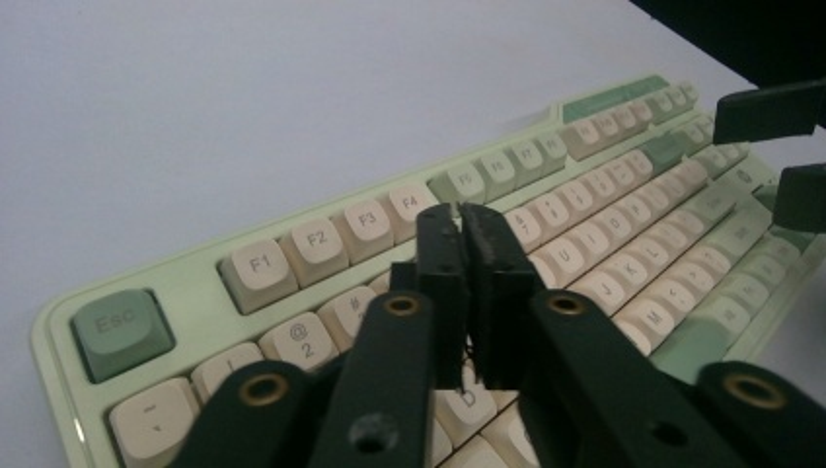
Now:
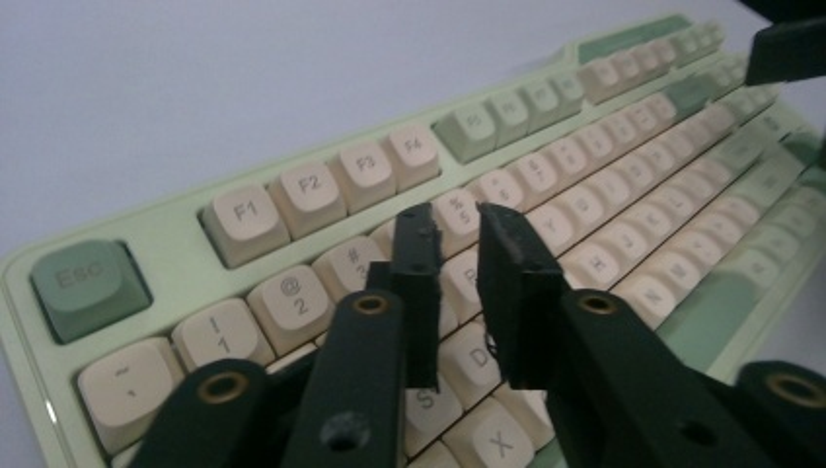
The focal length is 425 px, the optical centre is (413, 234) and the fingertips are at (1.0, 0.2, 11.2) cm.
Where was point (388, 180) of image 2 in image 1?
[387, 234]
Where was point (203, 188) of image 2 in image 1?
[220, 241]
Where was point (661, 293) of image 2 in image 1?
[637, 338]
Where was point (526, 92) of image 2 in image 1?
[513, 151]
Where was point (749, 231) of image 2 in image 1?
[721, 279]
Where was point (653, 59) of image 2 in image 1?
[631, 118]
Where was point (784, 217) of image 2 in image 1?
[755, 265]
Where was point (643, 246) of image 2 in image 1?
[621, 294]
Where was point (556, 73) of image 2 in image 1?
[541, 132]
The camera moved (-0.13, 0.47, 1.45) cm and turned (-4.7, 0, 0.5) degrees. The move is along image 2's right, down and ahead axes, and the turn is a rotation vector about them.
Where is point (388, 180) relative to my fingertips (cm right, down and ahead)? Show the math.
Same point in image 1: (387, 234)
Lens distortion: small
Corrected for the turn = (387, 234) rotated by (4.7, 0, -0.5) degrees = (387, 199)
Disparity in y = 199 - 180 = 19 px
Pixels from centre = 199 - 234 = -35 px
Depth = (focal length * move down - pixels from centre * move ahead) / disparity = (425 * 0.47 - (-35) * 1.45) / 19 = (199.75 - (-50.75)) / 19 = 250.5 / 19 = 13.2 cm
Right of the camera = (x - centre x) * depth / focal length = (388 - 413) * 13.2 / 425 = -0.8 cm
Down from the camera = (y - centre y) * depth / focal length = (180 - 234) * 13.2 / 425 = -1.7 cm
From the fingertips = (right, down, depth) - fingertips = (-0.8, -1.7, 13.2) - (1.0, 0.2, 11.2) = (-1.8, -1.9, 2.0) cm
Between the fingers? no
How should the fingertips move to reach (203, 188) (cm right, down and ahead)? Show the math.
Same point in image 1: (220, 241)
Lens distortion: small
Corrected for the turn = (220, 241) rotated by (4.7, 0, -0.5) degrees = (220, 208)
Disparity in y = 208 - 188 = 20 px
Pixels from centre = 208 - 234 = -26 px
Depth = (focal length * move down - pixels from centre * move ahead) / disparity = (425 * 0.47 - (-26) * 1.45) / 20 = (199.75 - (-37.7)) / 20 = 237.45 / 20 = 11.9 cm
Right of the camera = (x - centre x) * depth / focal length = (203 - 413) * 11.9 / 425 = -5.9 cm
Down from the camera = (y - centre y) * depth / focal length = (188 - 234) * 11.9 / 425 = -1.3 cm
From the fingertips = (right, down, depth) - fingertips = (-5.9, -1.3, 11.9) - (1.0, 0.2, 11.2) = (-6.9, -1.5, 0.7) cm
Between the fingers? no
